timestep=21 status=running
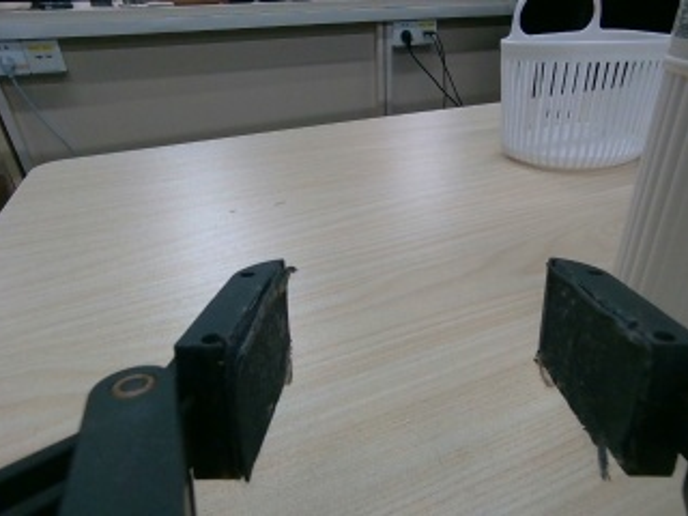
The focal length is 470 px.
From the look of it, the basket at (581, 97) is 0.345 metres from the camera.
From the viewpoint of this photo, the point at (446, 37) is 1.707 metres away.
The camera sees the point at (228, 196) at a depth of 0.373 metres.
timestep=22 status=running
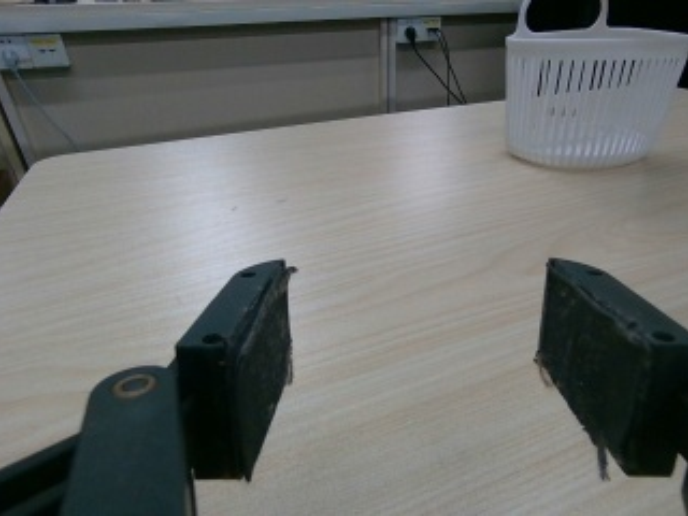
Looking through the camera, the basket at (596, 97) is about 0.340 metres away.
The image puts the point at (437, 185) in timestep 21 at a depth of 0.372 metres.
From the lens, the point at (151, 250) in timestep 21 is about 0.302 metres away.
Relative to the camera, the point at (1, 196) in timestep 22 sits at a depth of 1.635 metres.
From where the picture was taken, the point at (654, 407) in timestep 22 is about 0.067 metres away.
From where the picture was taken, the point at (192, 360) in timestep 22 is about 0.070 metres away.
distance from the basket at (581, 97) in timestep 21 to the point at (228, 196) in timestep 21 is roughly 0.284 metres
